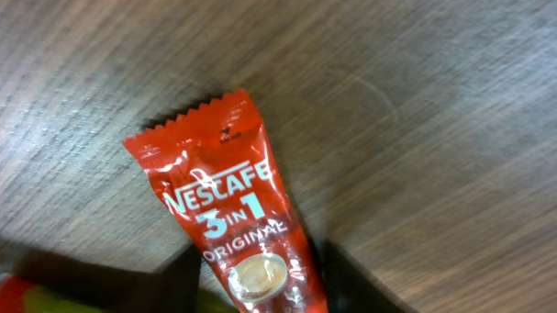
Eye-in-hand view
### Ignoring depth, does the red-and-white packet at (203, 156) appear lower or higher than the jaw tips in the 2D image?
Higher.

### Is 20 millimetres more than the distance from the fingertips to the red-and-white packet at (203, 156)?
No.

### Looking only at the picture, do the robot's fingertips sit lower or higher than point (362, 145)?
Lower.

